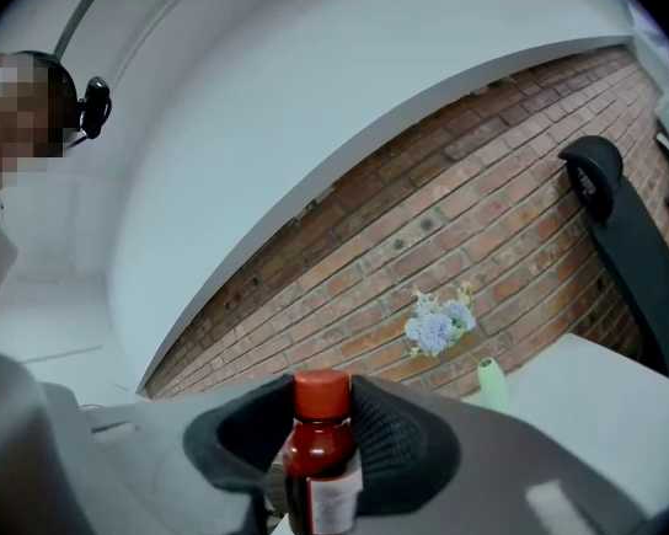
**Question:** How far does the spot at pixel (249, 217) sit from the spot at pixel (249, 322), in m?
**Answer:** Around 0.399 meters.

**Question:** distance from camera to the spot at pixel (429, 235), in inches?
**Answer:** Around 17.4 inches.

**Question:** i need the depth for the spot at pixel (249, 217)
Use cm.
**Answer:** Around 45.5 centimeters.

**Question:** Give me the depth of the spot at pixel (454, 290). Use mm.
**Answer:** Around 413 millimeters.

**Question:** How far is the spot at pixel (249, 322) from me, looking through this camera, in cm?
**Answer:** Around 63.6 centimeters.

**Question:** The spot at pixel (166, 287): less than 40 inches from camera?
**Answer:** Yes.

